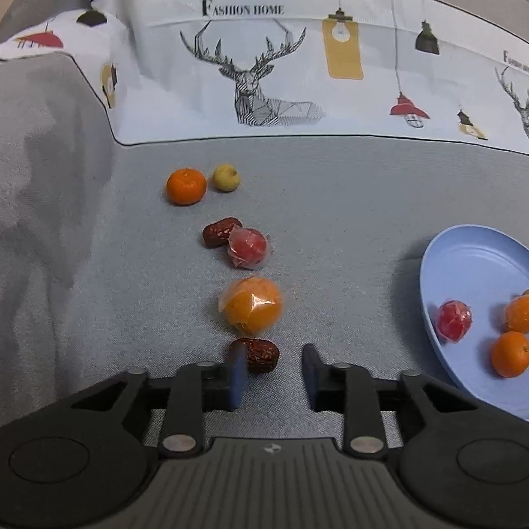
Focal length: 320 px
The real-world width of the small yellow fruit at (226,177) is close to 0.028 metres.
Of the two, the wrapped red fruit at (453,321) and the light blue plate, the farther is the light blue plate.
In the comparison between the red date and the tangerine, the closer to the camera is the red date.
